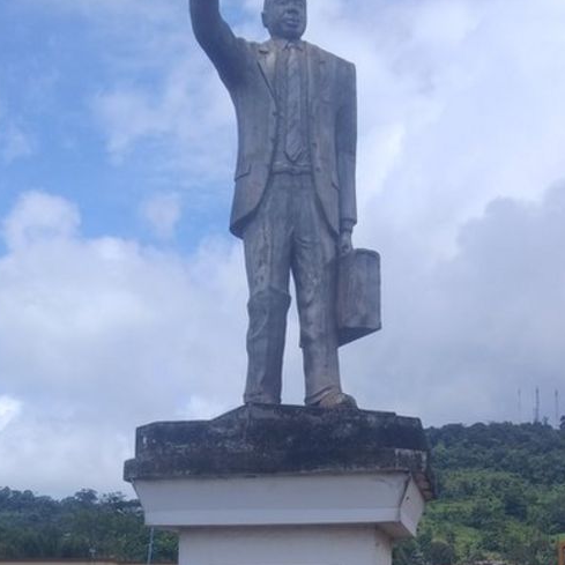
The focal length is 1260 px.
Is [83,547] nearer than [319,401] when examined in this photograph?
No

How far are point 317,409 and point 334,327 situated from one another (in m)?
0.82

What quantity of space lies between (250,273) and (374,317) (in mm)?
748

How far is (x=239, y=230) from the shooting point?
23.7 ft

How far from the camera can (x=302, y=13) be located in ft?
24.7

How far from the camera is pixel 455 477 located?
3141 inches

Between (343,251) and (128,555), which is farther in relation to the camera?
(128,555)

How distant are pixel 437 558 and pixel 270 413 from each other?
56132 millimetres

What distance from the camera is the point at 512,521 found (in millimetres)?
70525

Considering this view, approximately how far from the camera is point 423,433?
6.45 m

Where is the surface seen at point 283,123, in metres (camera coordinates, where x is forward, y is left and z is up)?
(7.24, -0.01, 0.92)

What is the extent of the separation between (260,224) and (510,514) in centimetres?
6792

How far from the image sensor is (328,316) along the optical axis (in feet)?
23.1

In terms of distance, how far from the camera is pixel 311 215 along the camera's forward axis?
7097 mm

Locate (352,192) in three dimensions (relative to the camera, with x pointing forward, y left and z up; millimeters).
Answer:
(7339, -410, 525)

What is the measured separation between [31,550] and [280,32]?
42.9 m

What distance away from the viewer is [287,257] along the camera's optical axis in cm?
709

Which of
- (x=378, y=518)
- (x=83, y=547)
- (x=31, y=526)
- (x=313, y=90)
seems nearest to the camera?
(x=378, y=518)

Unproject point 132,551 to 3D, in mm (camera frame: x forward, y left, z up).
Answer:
(52592, 6301, -11294)

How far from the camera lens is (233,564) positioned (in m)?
6.28

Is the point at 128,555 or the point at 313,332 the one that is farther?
the point at 128,555

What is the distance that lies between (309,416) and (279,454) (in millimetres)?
250

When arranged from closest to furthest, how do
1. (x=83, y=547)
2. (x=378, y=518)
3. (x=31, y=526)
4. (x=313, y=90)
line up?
(x=378, y=518) → (x=313, y=90) → (x=83, y=547) → (x=31, y=526)
